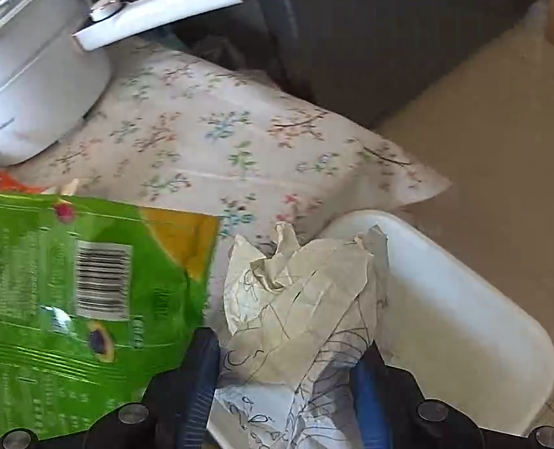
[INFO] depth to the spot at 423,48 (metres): 0.632
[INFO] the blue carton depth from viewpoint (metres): no blue carton in view
